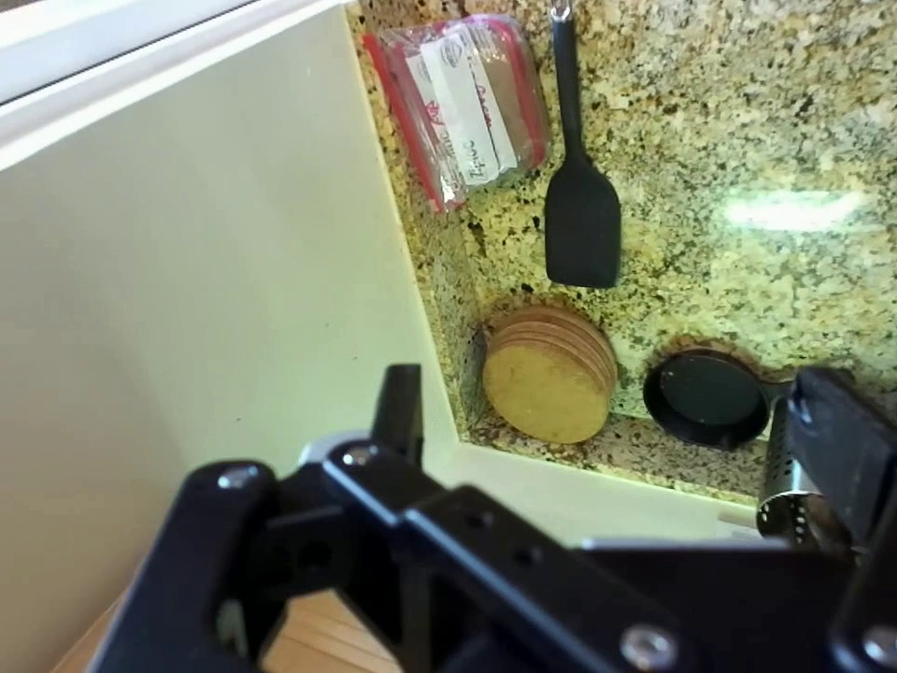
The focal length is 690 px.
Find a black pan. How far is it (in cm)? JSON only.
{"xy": [707, 398], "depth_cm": 91.4}
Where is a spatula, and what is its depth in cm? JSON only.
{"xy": [583, 225], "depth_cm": 83.2}
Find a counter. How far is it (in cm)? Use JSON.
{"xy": [719, 139], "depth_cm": 70.9}
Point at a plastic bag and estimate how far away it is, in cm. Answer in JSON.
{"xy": [473, 113], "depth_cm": 72.0}
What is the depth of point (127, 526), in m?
0.559
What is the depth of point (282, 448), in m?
0.712
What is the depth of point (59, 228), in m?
0.478
